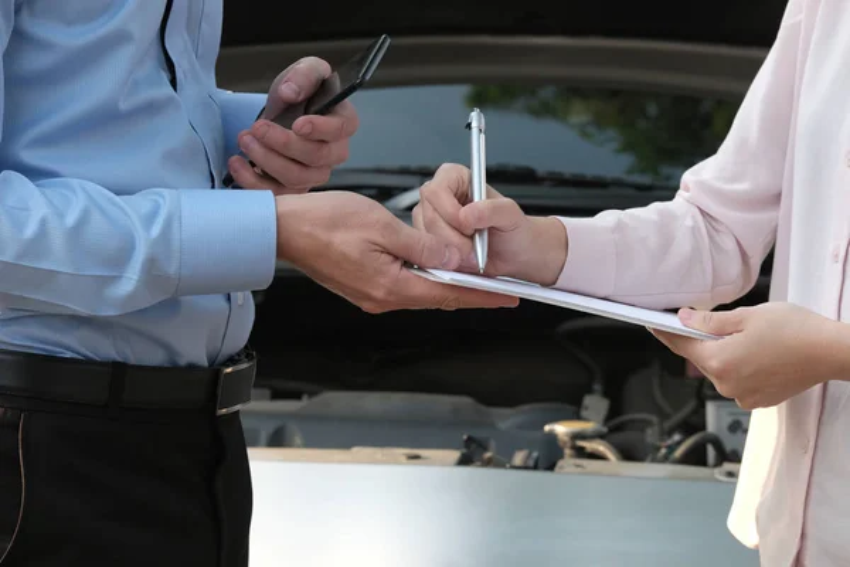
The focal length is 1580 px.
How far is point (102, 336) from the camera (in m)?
1.22
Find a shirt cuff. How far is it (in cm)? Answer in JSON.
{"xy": [227, 241], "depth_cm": 118.6}
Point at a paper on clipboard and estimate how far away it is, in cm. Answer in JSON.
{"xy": [568, 299], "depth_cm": 119.0}
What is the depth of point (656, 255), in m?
1.42
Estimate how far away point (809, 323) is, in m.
1.20
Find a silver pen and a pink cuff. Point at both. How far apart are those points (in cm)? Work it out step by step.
Silver pen: pixel (479, 180), depth ≈ 127.9 cm
Pink cuff: pixel (588, 258), depth ≈ 141.3 cm
Offset in the image plane ≈ 11.9 cm
Depth offset = 141.3 − 127.9 = 13.4 cm
Distance = √(offset in the image plane² + depth offset²) = √(11.9² + 13.4²) = 17.9 cm
